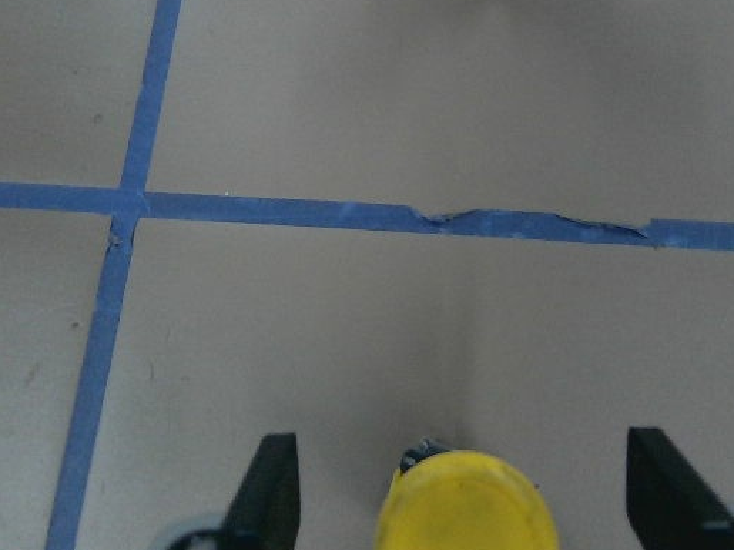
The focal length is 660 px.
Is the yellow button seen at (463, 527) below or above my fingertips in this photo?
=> below
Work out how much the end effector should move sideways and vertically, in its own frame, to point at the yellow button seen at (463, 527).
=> right by 0.2 cm, then down by 2.4 cm
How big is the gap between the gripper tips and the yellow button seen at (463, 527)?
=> roughly 2.6 cm
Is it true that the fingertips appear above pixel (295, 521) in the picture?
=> yes
